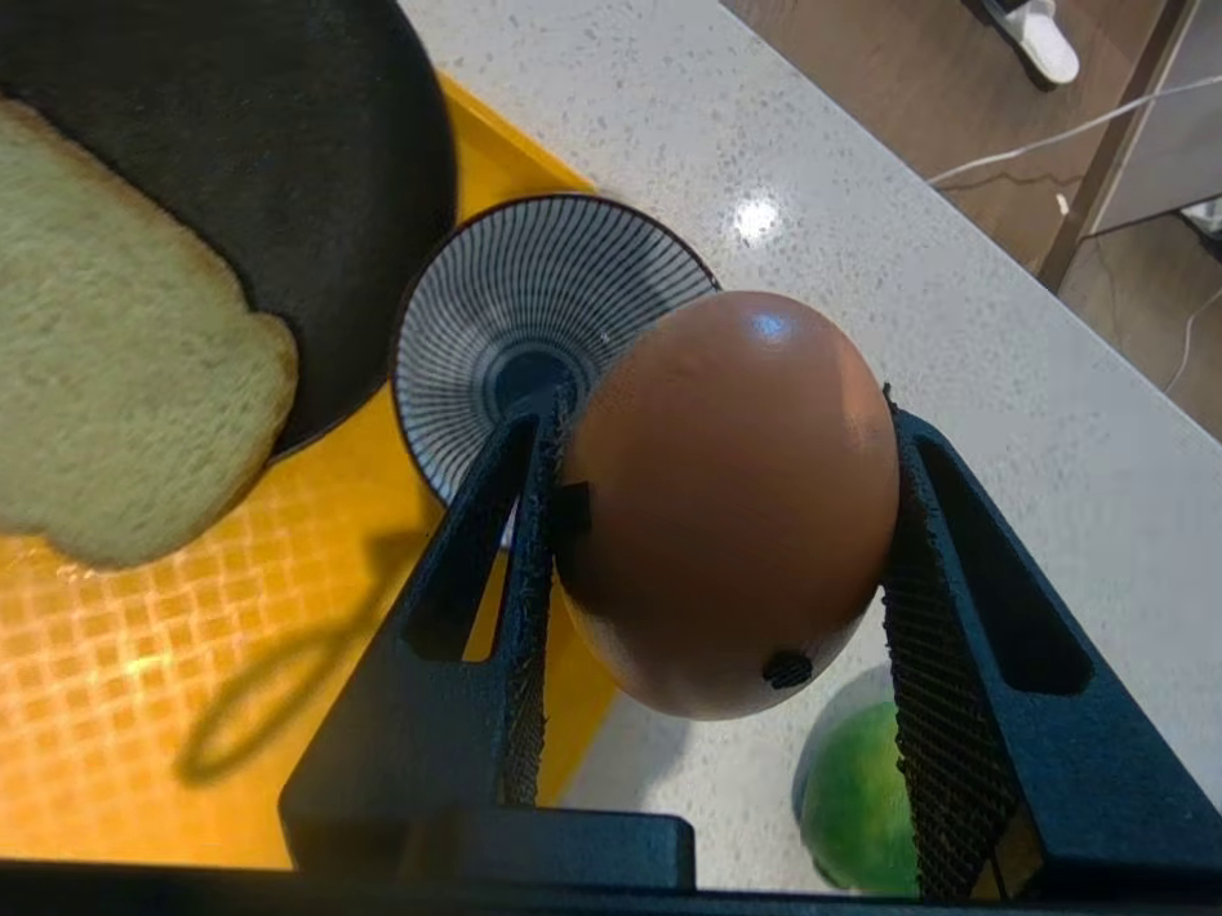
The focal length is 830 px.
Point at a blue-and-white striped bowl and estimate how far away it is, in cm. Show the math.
Position in the image: (546, 285)
Endpoints: (398, 412), (644, 215)
Span in pixels = √((644 − 398)² + (412 − 215)²) = 315 px
True span ≈ 9.7 cm
Distance = focal length × true span / span in pixels = 830 × 9.7 / 315 = 25.6 cm
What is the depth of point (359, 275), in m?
0.26
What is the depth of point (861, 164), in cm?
35.5
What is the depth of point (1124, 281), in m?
1.48
